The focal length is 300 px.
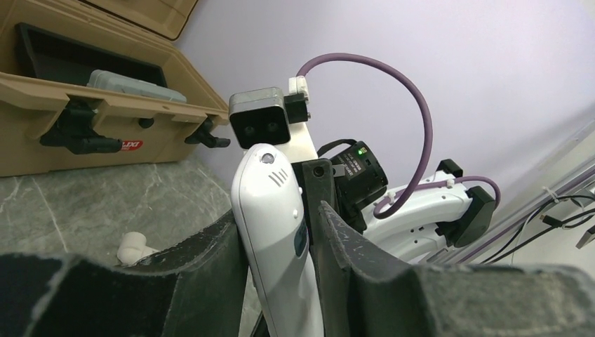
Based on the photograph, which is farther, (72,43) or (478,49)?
(478,49)

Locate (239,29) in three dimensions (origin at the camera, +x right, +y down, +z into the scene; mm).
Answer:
(-137, -338, 722)

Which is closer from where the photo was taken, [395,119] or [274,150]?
[274,150]

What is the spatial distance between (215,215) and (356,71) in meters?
0.457

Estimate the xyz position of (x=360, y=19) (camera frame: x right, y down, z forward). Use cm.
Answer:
(14.1, -33.5, 66.9)

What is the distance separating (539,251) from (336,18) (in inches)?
30.91

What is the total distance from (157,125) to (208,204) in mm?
227

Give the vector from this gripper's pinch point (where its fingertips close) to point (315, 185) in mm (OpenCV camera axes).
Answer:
(19, -7, 66)

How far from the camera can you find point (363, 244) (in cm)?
9.2

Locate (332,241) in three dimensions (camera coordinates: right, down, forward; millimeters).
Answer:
(11, 22, 93)

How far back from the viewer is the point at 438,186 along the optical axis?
42.1 centimetres

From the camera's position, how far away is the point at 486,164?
0.705 metres

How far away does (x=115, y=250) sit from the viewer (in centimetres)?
43.9

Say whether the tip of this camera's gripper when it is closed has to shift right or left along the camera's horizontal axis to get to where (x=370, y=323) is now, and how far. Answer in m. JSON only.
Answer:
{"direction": "right", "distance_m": 0.019}

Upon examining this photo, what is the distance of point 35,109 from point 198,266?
35.9 centimetres

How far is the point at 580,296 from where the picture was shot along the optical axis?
32 millimetres

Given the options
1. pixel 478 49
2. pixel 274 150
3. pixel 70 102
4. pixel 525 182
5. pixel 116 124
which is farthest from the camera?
pixel 525 182

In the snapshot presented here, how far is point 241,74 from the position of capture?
74.7cm

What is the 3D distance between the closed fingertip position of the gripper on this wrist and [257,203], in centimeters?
4.3

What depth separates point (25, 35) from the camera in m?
0.437

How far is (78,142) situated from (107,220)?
6.94 inches

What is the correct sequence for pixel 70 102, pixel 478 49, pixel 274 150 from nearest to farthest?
pixel 274 150
pixel 70 102
pixel 478 49

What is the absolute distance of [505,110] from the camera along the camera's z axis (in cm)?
67.3

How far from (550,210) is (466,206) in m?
0.398

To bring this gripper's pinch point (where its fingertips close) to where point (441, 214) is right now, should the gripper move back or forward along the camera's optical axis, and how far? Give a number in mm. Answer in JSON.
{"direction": "forward", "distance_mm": 264}

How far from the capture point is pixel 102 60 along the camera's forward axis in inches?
22.31

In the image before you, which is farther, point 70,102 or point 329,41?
point 329,41
